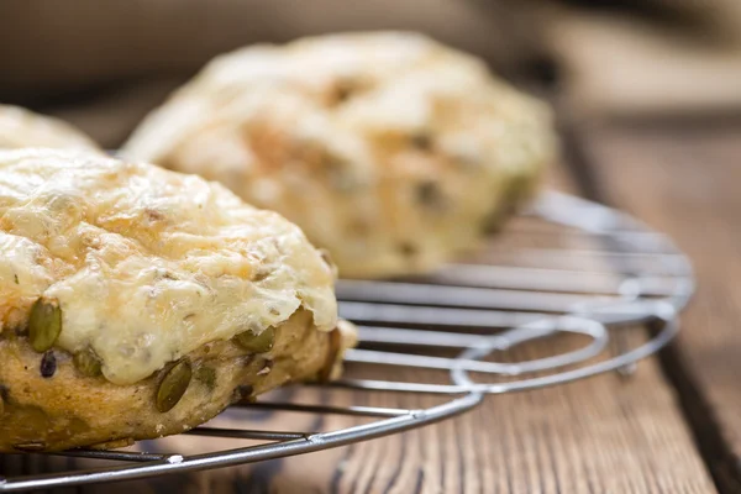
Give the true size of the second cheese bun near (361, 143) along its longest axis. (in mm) 116 millimeters.
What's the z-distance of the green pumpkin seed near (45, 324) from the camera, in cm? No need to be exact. 27 centimeters.
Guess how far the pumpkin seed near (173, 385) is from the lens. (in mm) 283 millimeters.
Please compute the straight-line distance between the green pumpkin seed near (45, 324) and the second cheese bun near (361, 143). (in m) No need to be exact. 0.18 meters.
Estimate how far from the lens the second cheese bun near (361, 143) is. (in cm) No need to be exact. 43 centimeters.
